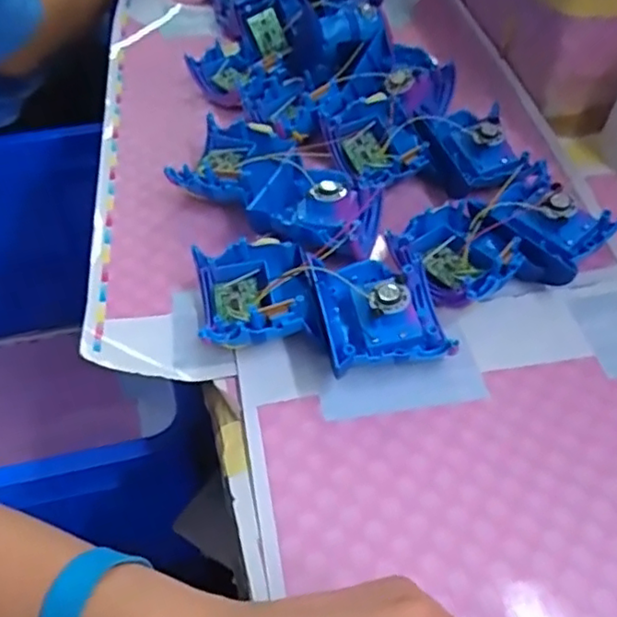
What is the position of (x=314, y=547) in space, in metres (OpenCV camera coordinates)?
(0.003, 0.129, 0.336)

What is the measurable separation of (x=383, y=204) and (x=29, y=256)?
58.3 cm

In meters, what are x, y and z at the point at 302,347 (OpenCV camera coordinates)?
(-0.004, 0.026, 0.420)

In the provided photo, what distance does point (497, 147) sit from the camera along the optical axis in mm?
523

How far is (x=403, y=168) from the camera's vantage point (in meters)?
0.51

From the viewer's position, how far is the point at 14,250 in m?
0.88

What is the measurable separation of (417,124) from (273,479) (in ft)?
1.09

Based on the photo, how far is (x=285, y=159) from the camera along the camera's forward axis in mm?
505

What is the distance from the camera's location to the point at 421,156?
513 mm

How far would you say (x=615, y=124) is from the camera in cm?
56.1

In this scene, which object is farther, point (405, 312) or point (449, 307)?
point (449, 307)

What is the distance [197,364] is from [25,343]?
2.150 feet

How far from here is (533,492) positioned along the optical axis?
1.186 ft

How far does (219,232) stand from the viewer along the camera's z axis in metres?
0.50

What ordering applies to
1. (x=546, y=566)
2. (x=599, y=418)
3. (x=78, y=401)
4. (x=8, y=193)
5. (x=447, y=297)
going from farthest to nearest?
(x=78, y=401), (x=8, y=193), (x=447, y=297), (x=599, y=418), (x=546, y=566)

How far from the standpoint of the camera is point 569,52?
1.802 feet

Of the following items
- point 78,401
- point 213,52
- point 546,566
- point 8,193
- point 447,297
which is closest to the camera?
point 546,566

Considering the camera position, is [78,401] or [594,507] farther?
[78,401]

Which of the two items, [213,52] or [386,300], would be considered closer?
[386,300]

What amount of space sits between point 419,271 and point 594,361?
13.3 centimetres

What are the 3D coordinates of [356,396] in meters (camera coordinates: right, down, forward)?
(0.031, 0.056, 0.400)

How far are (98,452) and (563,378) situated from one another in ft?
1.15

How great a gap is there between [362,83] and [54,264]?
1.807 ft
